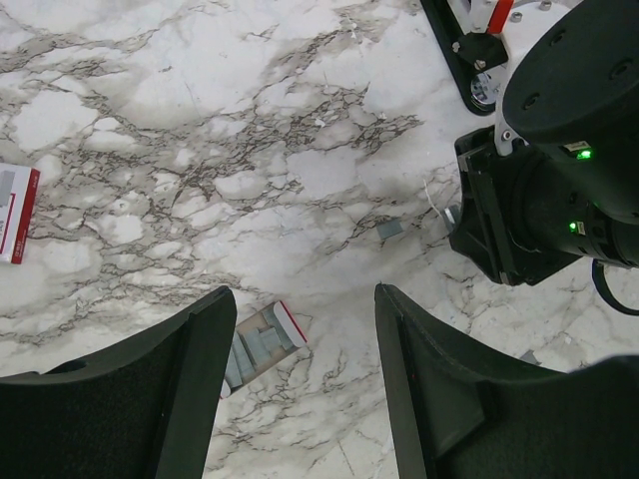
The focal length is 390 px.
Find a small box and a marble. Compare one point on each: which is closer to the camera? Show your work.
Small box: at (18, 180), depth ≈ 27.0 cm
Marble: at (216, 142), depth ≈ 30.7 cm
Compare the depths: 27.0 < 30.7
Closer: small box
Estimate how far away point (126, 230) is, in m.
0.289
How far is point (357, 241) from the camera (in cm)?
32.0
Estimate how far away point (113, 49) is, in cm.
30.0
